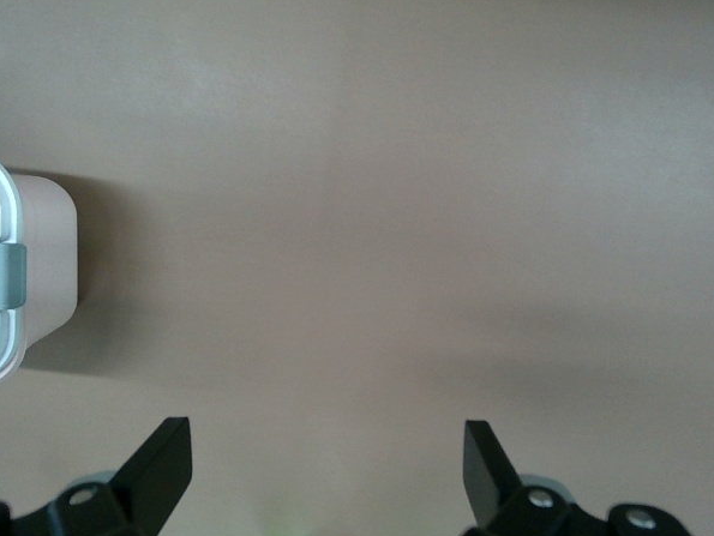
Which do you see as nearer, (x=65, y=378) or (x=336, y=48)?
(x=336, y=48)

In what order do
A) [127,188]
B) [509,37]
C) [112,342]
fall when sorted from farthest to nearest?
1. [112,342]
2. [127,188]
3. [509,37]

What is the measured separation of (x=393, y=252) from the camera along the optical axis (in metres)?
0.584

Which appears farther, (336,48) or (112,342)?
(112,342)

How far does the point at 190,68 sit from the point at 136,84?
0.227 ft

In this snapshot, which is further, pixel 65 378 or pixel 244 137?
pixel 65 378

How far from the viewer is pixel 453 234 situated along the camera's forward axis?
576 mm

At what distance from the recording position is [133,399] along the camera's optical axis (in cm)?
63.9

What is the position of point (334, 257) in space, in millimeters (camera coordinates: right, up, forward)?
(-29, 14, 588)

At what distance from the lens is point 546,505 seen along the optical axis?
4.03 inches

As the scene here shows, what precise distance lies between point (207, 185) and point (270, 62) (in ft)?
0.544

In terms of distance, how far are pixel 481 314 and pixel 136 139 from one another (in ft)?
1.587

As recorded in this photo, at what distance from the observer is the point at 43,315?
1.713 feet

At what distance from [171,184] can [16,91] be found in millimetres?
214

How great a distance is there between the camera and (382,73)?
0.542 meters

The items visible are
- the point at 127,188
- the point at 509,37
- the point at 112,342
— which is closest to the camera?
the point at 509,37

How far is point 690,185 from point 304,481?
0.633m

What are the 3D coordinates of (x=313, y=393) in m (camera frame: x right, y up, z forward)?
(-0.058, -0.169, 0.626)

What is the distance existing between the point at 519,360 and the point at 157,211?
1.645ft

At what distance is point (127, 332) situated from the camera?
24.41 inches

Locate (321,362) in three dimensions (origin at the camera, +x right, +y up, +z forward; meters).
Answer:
(-0.048, -0.126, 0.617)

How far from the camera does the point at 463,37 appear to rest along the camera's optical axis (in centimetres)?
53.0

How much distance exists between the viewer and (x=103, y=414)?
0.646 metres
